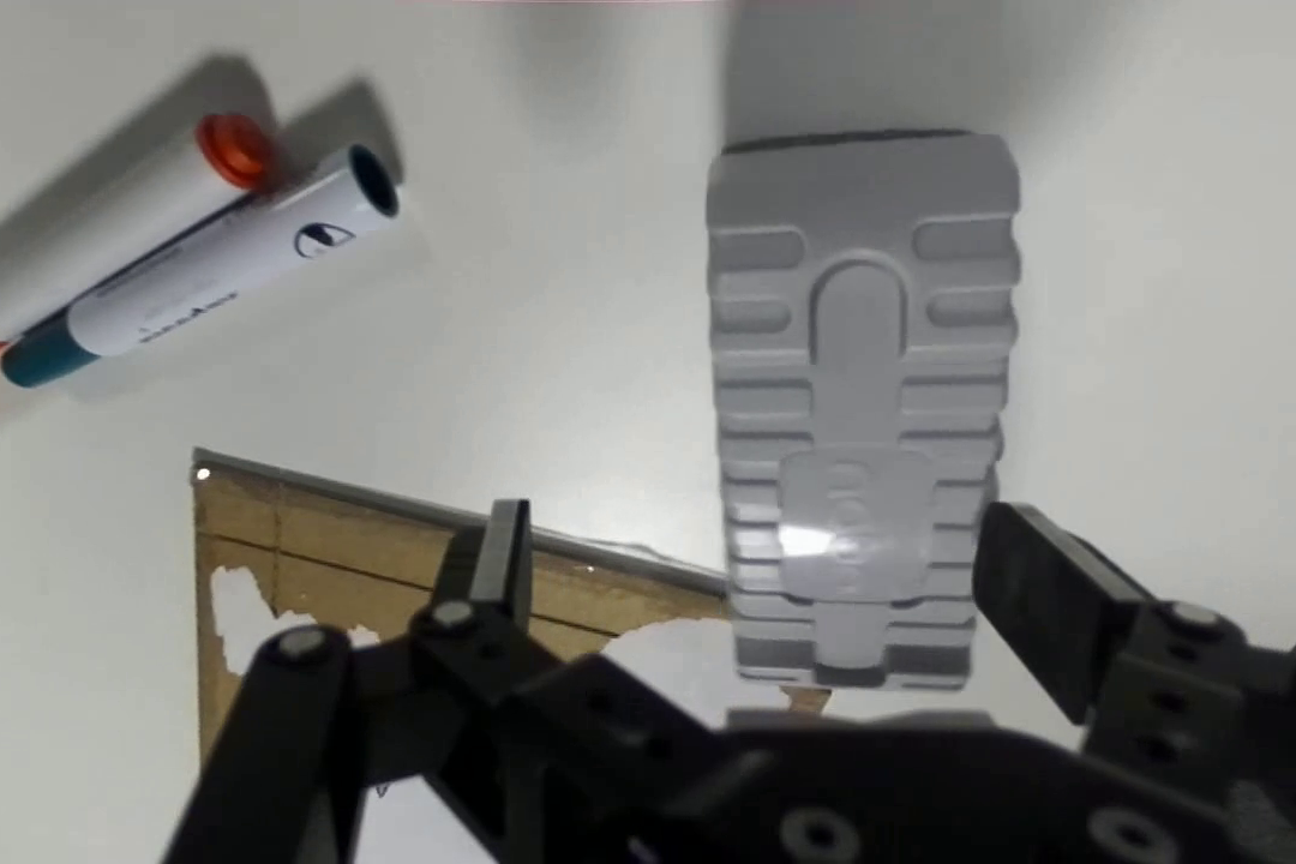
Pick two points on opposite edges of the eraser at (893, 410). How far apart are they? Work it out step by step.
Real size ≈ 5.4 cm
Opposite edges: (716, 413), (1004, 409)
Apparent size = sqrt((1004 - 716)^2 + (413 - 409)^2) = 288 px
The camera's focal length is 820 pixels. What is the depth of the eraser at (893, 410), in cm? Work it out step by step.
Distance from the camera = focal length * real size / apparent size = 820 * 5.4 / 288 = 15.4 cm
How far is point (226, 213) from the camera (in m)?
0.195
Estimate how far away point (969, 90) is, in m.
0.176
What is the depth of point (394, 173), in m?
0.196
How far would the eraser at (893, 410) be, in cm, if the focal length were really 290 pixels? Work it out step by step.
Distance from the camera = focal length * real size / apparent size = 290 * 5.4 / 288 = 5.4 cm
